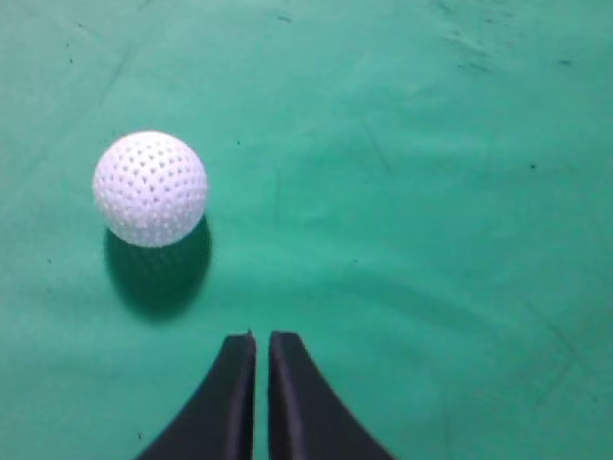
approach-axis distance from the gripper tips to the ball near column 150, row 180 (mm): 74
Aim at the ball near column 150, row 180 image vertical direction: up
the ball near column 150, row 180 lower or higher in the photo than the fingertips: higher
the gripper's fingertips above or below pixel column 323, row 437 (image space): above
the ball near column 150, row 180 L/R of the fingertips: left
